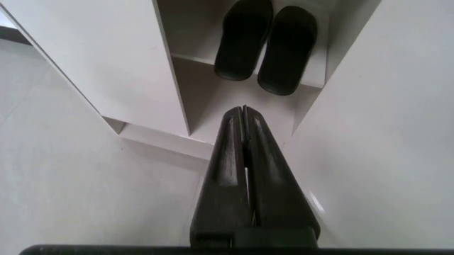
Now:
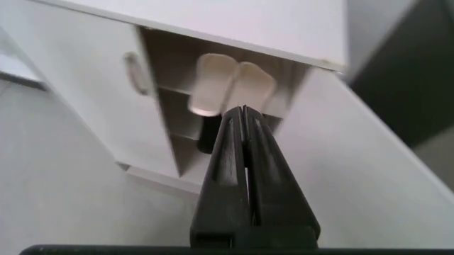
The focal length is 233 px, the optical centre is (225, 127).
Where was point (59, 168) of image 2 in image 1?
[40, 135]
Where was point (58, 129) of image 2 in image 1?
[41, 90]
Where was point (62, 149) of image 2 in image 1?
[44, 113]
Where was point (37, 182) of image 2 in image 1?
[12, 151]
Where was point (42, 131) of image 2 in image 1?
[22, 93]
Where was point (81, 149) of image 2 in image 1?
[66, 111]
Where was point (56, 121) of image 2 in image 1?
[38, 81]
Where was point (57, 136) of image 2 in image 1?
[39, 98]
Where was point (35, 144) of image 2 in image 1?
[13, 107]
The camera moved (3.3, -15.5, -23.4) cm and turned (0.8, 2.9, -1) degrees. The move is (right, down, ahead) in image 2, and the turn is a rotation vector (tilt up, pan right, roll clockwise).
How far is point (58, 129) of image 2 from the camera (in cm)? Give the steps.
Same point in image 1: (41, 90)
Lens distortion: small
Corrected for the turn = (41, 90) rotated by (-0.8, -2.9, 1) degrees = (22, 88)
Disparity in y = 88 - 129 = -41 px
Pixels from centre = 88 - 127 = -39 px
Depth = (focal length · move down - pixels from centre · move ahead) / disparity = (233 · (-15.5) - (-39) · (-23.4)) / (-41) = (-3611.5 - 912.6) / (-41) = -4524.1 / (-41) = 110.3 cm
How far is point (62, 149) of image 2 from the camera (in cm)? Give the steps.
Same point in image 1: (44, 113)
Lens distortion: small
Corrected for the turn = (44, 113) rotated by (-0.8, -2.9, 1) degrees = (25, 112)
Disparity in x = 25 - 62 = -37 px
Pixels from centre = 25 - 225 = -200 px
Depth = (focal length · move right - pixels from centre · move ahead) / disparity = (233 · 3.3 - (-200) · (-23.4)) / (-37) = (768.9 - 4680) / (-37) = -3911.1 / (-37) = 105.7 cm
